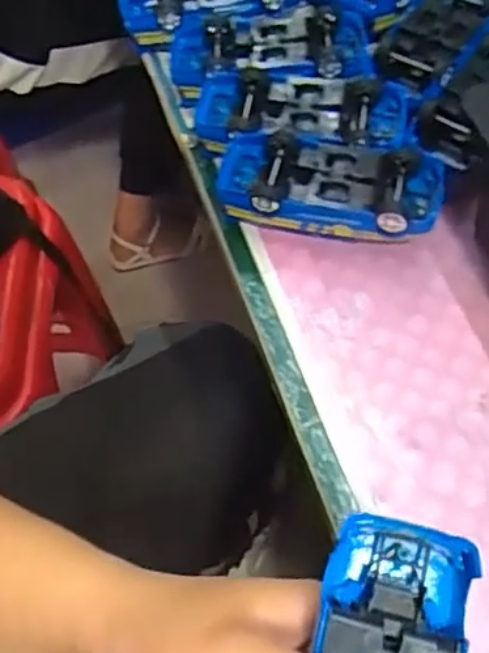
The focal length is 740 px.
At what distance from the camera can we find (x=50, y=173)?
1653 mm

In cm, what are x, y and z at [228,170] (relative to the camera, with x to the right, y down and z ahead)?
(-1.0, -9.9, 48.1)

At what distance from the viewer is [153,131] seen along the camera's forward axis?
156.6 cm

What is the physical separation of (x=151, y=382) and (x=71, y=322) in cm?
55.5

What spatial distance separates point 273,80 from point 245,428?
26.2 cm

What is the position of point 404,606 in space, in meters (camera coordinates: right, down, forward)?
(0.058, 0.102, 0.263)

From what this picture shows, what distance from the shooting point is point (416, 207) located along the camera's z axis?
0.449 m

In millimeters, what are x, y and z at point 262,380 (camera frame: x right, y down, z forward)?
(14, 44, 598)

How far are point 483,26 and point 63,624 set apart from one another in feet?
1.578

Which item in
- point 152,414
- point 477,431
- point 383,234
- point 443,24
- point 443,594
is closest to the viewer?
point 443,594

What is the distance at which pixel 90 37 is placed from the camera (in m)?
1.007

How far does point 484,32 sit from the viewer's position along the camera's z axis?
0.530 metres

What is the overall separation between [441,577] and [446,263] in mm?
234

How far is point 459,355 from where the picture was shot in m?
0.420

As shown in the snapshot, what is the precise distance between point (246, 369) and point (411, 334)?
0.657 ft

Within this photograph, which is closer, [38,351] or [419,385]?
[419,385]

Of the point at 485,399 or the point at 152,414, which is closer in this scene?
the point at 485,399

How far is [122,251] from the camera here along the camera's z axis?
1.353 metres

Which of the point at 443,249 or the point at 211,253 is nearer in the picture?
the point at 443,249

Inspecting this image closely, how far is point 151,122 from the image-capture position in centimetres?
153.9

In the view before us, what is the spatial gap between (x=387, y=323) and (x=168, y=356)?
245 mm

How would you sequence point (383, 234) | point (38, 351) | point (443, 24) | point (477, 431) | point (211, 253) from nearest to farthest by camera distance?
point (477, 431) < point (383, 234) < point (443, 24) < point (38, 351) < point (211, 253)

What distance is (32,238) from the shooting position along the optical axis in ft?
2.501
